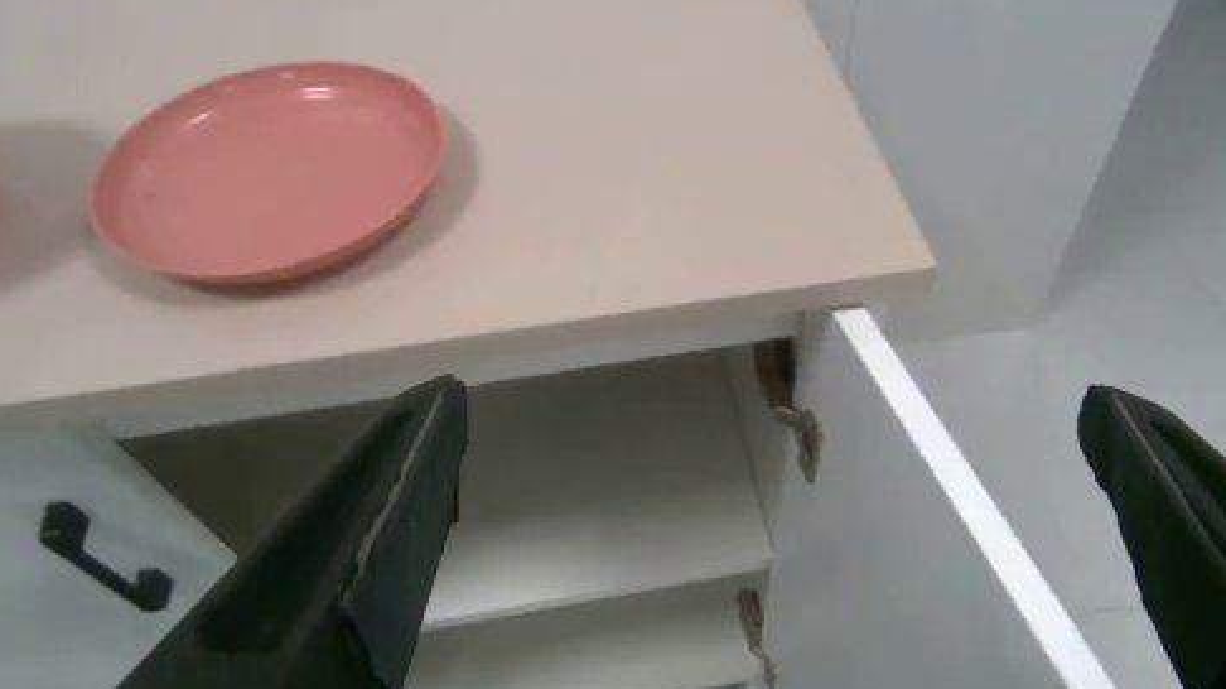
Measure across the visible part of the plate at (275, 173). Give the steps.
Real span: about 16.4 cm
Endpoints: (91, 210), (444, 140)
Apparent span = sqrt((444 - 91)^2 + (210 - 140)^2) = 360 px
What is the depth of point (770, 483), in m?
0.672
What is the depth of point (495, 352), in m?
0.370
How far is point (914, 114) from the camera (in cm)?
103.2
